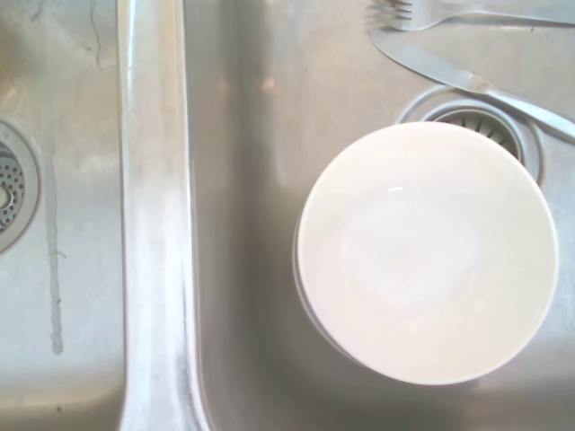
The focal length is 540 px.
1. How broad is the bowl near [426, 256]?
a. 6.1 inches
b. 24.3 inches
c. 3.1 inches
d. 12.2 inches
a
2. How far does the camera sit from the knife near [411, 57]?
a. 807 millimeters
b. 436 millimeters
b
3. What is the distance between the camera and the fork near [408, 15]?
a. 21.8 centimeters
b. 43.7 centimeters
b
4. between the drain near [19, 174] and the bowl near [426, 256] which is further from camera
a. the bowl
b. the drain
b
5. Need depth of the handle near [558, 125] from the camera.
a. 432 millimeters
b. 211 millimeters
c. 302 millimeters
a
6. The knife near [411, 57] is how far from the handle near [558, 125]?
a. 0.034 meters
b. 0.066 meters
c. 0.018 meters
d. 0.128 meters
d
